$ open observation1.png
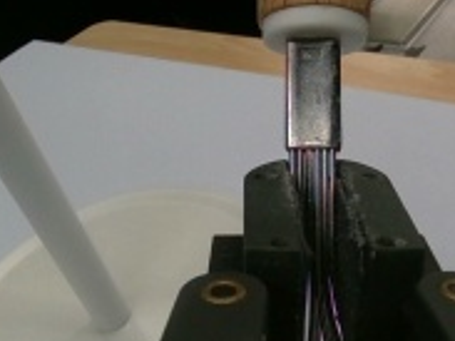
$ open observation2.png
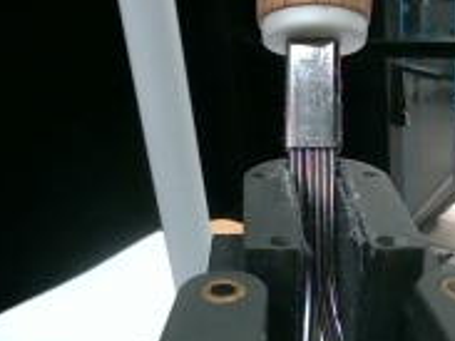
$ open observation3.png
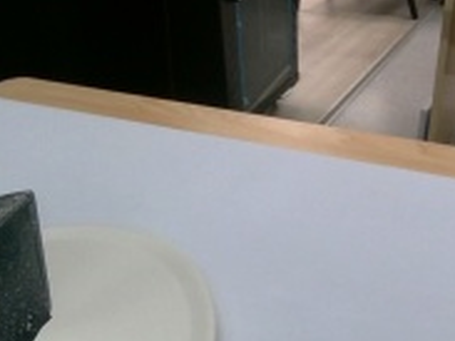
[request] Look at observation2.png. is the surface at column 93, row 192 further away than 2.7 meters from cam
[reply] No
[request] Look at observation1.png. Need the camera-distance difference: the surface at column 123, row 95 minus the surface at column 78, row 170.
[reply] 0.08 meters
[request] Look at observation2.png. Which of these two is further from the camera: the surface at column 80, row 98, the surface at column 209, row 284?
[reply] The surface at column 80, row 98
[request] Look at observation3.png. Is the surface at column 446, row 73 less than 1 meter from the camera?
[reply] No
